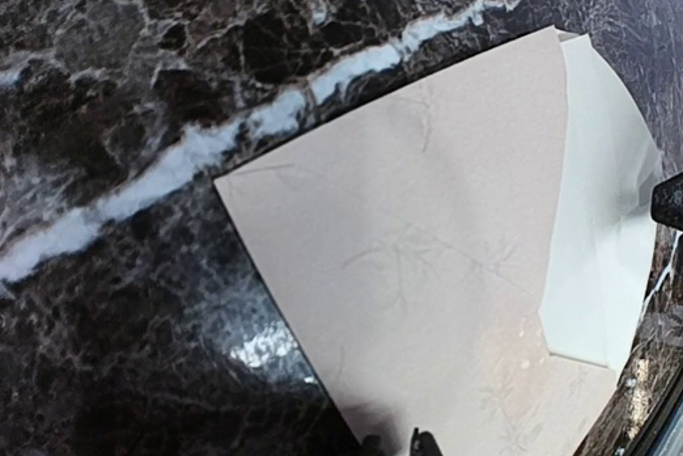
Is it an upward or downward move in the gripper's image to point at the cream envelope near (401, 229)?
up

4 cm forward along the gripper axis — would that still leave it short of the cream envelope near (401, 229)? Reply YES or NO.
NO

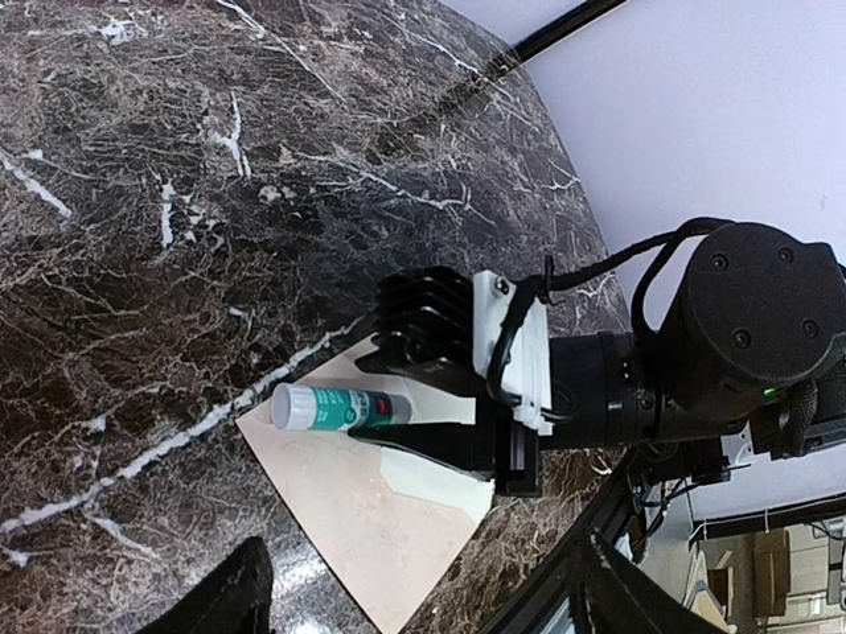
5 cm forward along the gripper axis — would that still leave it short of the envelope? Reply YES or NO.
YES

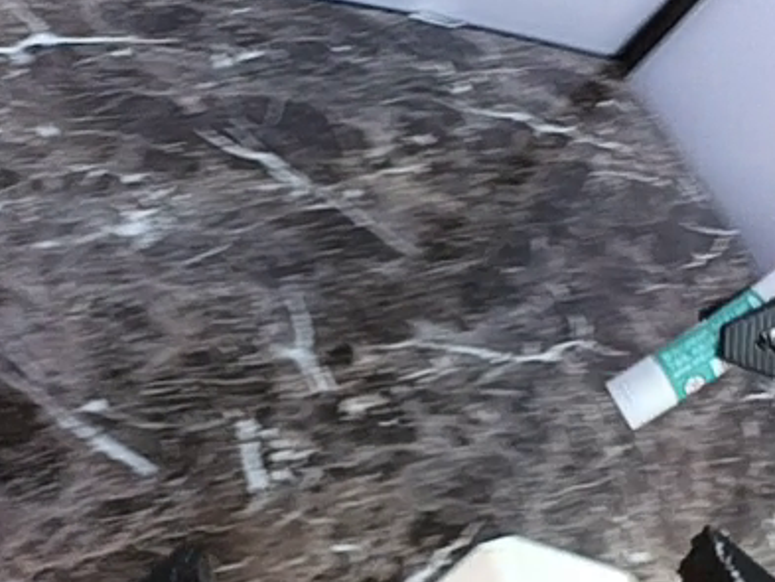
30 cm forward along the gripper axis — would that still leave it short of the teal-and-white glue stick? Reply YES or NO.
NO

